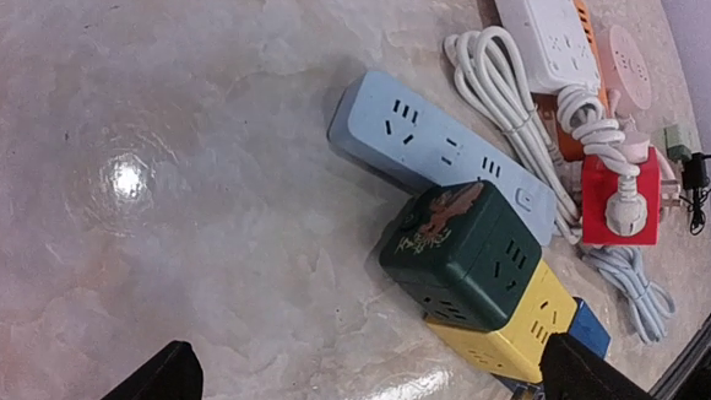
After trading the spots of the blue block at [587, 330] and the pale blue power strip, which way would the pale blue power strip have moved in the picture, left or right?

right

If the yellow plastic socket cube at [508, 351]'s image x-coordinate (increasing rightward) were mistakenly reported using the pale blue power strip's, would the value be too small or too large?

too small

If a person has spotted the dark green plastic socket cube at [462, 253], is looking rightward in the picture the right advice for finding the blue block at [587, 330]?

yes

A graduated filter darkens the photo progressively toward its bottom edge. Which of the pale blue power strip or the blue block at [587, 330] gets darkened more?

the blue block

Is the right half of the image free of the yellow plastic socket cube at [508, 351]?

no

